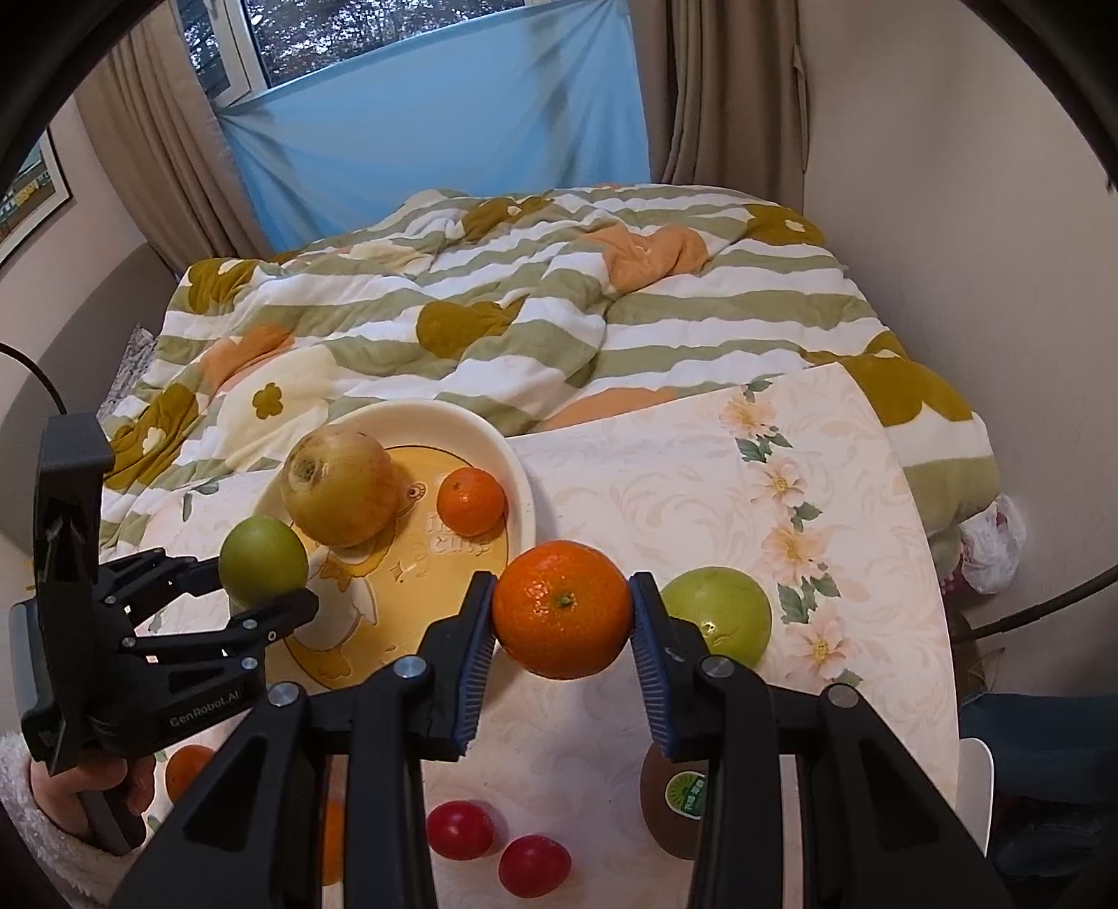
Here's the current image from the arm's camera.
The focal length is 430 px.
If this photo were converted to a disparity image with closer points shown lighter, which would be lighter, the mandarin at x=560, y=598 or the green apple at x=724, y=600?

The mandarin.

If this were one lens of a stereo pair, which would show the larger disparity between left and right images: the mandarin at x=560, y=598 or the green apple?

The mandarin.

